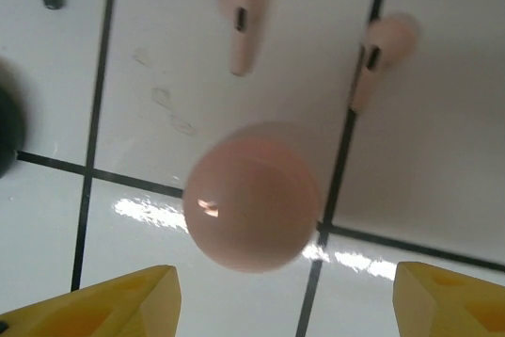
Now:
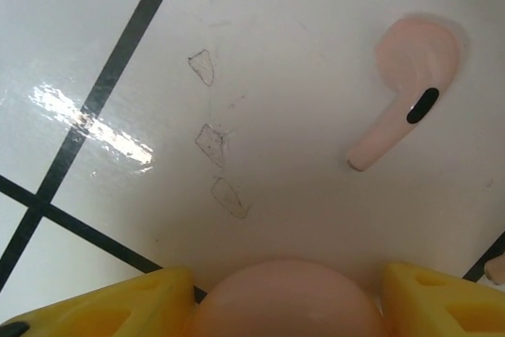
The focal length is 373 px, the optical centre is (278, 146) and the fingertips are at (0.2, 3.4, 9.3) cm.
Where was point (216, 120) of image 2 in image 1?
[159, 83]
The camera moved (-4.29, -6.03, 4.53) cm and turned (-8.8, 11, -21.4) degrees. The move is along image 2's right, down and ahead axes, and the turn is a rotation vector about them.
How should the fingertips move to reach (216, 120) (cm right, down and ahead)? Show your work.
Match in image 1: (159, 83)
Lens distortion: small
Without the rotation = (159, 83) rotated by (8.8, -11, 21.4) degrees = (115, -44)
Shift in y = -44 - 120 = -164 px
Pixels from centre = -44 - 146 = -190 px
Depth = (focal length · move down - pixels from centre · move ahead) / shift = (373 · (-6.03) - (-190) · 4.53) / (-164) = (-2249.19 - (-860.7)) / (-164) = -1388.49 / (-164) = 8.5 cm
Right of the camera = (x - centre x) · depth / focal length = (216 - 278) · 8.5 / 373 = -1.4 cm
Down from the camera = (y - centre y) · depth / focal length = (120 - 146) · 8.5 / 373 = -0.6 cm
From the fingertips = (right, down, depth) - fingertips = (-1.4, -0.6, 8.5) - (0.2, 3.4, 9.3) = (-1.6, -4.0, -0.8) cm
Between the fingers? no
